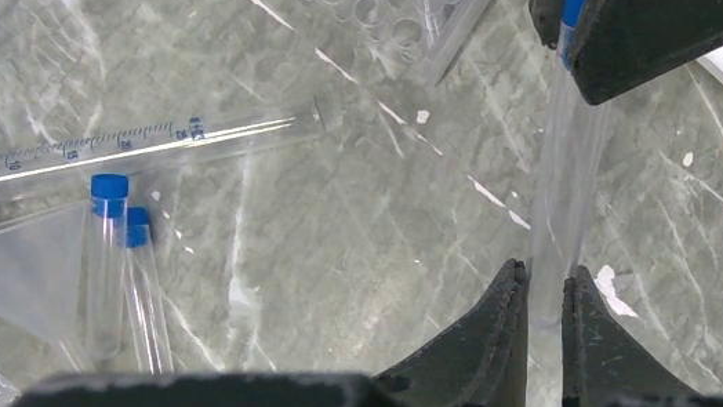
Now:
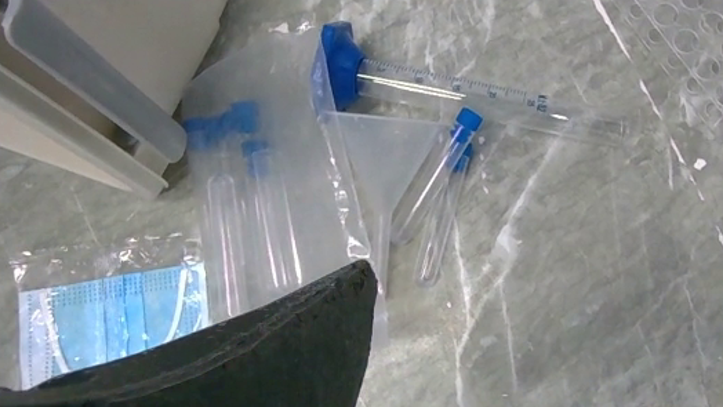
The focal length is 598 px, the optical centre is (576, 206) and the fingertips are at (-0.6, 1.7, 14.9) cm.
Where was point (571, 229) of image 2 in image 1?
[311, 249]
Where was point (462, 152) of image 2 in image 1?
[127, 224]
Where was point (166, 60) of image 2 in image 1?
out of view
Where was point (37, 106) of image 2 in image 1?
out of view
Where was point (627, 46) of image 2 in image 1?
[282, 14]
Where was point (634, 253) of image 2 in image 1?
[390, 244]
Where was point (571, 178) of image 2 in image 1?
[285, 193]
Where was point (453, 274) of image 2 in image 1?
[196, 359]
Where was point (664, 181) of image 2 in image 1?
[391, 152]
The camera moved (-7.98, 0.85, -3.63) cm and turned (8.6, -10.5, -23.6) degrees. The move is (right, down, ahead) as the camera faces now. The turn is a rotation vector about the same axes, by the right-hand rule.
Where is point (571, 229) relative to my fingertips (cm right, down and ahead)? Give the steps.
Match in image 1: (311, 249)
Lens distortion: small
Corrected for the turn = (311, 249) rotated by (-8.6, 10.5, 23.6) degrees = (416, 250)
Parallax in x = 416 - 571 = -155 px
Pixels from centre = 416 - 576 = -160 px
Depth = (focal length * move right - pixels from centre * move ahead) / parallax = (598 * (-7.98) - (-160) * (-3.63)) / (-155) = (-4772.04 - 580.8) / (-155) = -5352.84 / (-155) = 34.5 cm
Right of the camera = (x - centre x) * depth / focal length = (571 - 576) * 34.5 / 598 = -0.3 cm
Down from the camera = (y - centre y) * depth / focal length = (229 - 206) * 34.5 / 598 = 1.3 cm
Offset = (right, down, depth) - fingertips = (-0.3, 1.3, 34.5) - (-0.6, 1.7, 14.9) = (0.3, -0.4, 19.6) cm
Would closing now pinch that exact spot? no
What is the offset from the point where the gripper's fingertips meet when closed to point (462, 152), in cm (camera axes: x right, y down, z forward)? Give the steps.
Match in image 1: (127, 224)
Lens distortion: small
Corrected for the turn = (127, 224) rotated by (-8.6, 10.5, 23.6) degrees = (288, 164)
Parallax in x = 288 - 462 = -174 px
Pixels from centre = 288 - 576 = -288 px
Depth = (focal length * move right - pixels from centre * move ahead) / parallax = (598 * (-7.98) - (-288) * (-3.63)) / (-174) = (-4772.04 - 1045.44) / (-174) = -5817.48 / (-174) = 33.4 cm
Right of the camera = (x - centre x) * depth / focal length = (462 - 576) * 33.4 / 598 = -6.4 cm
Down from the camera = (y - centre y) * depth / focal length = (152 - 206) * 33.4 / 598 = -3.0 cm
Offset = (right, down, depth) - fingertips = (-6.4, -3.0, 33.4) - (-0.6, 1.7, 14.9) = (-5.8, -4.7, 18.5) cm
Would closing now pinch that exact spot? no
